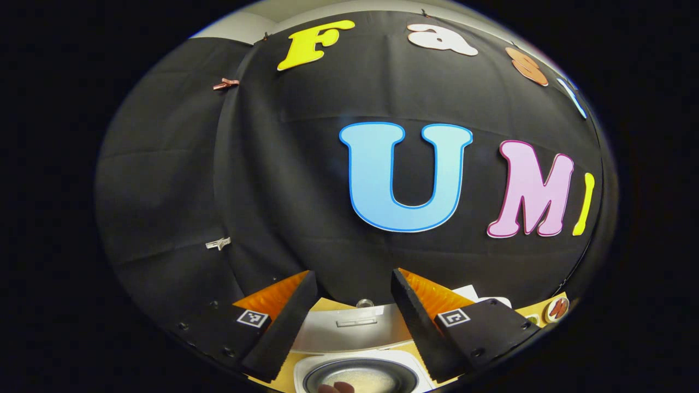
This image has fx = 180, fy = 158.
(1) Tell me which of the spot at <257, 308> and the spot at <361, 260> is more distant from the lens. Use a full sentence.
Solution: Of the spot at <257, 308> and the spot at <361, 260>, the more distant from the viewpoint is the spot at <361, 260>.
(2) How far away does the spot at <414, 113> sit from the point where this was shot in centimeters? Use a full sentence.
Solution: In camera coordinates, the spot at <414, 113> has a depth of 33.5 cm.
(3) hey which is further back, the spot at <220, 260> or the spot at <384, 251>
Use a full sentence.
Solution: As for the spot at <220, 260> and the spot at <384, 251>, the farther away is the spot at <220, 260>.
